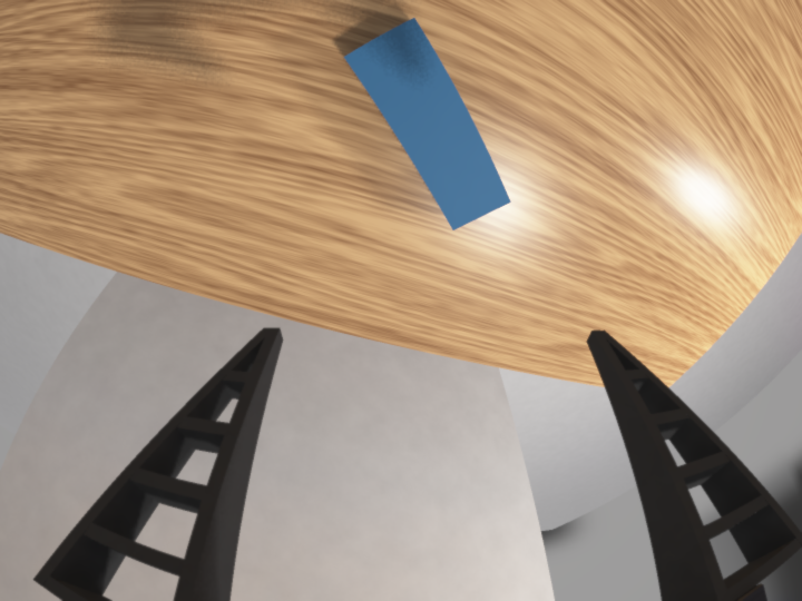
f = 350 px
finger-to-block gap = 120 mm
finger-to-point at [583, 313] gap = 240 mm
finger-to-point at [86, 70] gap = 263 mm
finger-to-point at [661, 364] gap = 410 mm
